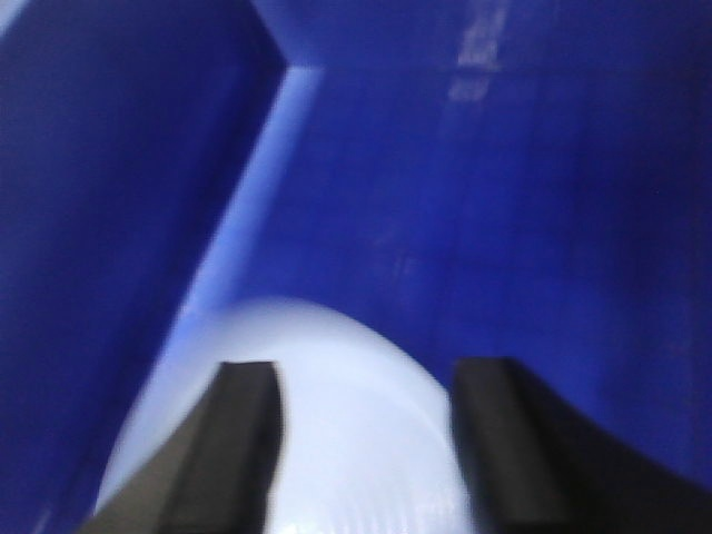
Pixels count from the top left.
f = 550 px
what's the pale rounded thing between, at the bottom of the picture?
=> two dark gripper fingers
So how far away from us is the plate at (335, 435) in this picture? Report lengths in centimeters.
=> 29.4
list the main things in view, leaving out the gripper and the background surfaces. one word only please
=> plate
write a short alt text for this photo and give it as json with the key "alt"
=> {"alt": "blurry close-up of a pale, rounded object between two dark gripper fingers, with deep blue surfaces behind"}
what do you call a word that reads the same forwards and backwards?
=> it's called a palindrome, like "level".
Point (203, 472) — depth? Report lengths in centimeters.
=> 8.0
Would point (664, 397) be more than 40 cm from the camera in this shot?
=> Nope
